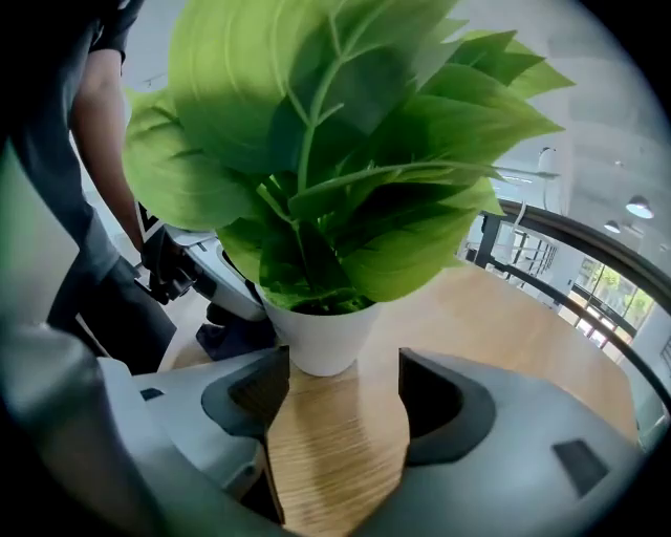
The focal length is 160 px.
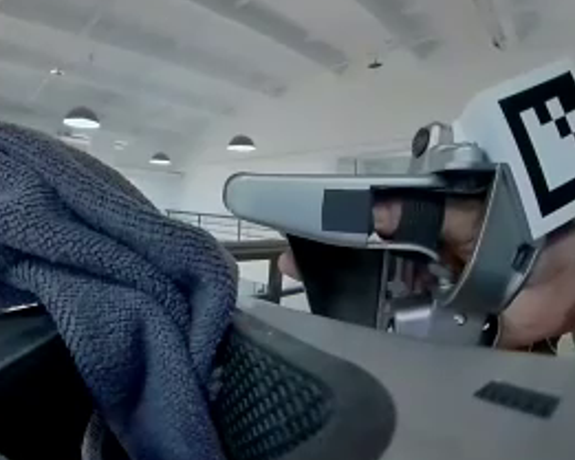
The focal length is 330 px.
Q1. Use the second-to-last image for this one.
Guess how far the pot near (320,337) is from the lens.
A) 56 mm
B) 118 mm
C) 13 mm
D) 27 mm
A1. B

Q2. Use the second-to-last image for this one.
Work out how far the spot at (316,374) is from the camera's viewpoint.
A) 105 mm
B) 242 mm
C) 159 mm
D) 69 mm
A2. C

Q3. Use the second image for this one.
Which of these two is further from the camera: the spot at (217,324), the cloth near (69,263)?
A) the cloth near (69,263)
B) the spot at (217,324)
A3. B

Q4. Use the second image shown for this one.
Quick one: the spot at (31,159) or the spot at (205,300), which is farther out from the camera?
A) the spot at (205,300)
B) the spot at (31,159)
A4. A

